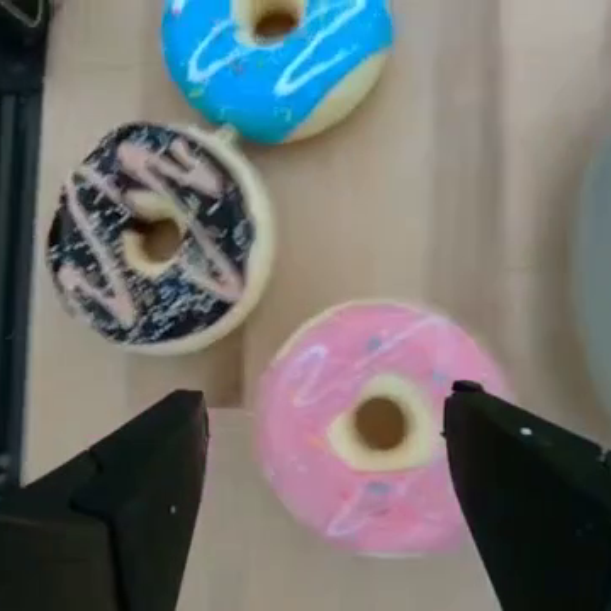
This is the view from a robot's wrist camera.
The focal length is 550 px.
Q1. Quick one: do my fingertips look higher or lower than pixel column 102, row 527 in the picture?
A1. Higher.

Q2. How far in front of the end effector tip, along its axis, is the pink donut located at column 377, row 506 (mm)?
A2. 38 mm.

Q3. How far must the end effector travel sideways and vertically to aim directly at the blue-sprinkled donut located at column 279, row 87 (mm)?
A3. Left 8 mm and up 60 mm.

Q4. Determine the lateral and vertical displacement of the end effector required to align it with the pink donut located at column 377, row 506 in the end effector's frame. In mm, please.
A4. Right 22 mm and down 58 mm.

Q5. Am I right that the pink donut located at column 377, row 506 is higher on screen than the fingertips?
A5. No.

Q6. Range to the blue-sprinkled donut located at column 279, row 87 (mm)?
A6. 181 mm.

